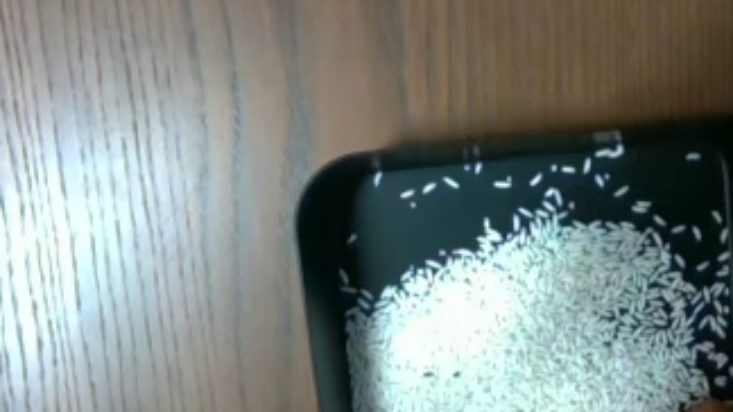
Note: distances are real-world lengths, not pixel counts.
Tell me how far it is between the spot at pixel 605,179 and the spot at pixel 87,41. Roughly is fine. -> Straight-line distance, the spot at pixel 605,179 to the spot at pixel 87,41: 21cm.
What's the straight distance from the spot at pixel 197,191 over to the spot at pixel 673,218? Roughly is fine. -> The vector from the spot at pixel 197,191 to the spot at pixel 673,218 has a length of 20cm.
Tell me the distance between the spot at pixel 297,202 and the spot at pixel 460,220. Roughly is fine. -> The distance separating the spot at pixel 297,202 and the spot at pixel 460,220 is roughly 7cm.
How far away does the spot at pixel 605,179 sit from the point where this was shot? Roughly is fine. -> From where the picture was taken, the spot at pixel 605,179 is about 30cm away.
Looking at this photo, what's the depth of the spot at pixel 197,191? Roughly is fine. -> Looking through the camera, the spot at pixel 197,191 is about 30cm away.
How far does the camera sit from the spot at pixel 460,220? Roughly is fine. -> The camera's distance to the spot at pixel 460,220 comes out to 30cm.
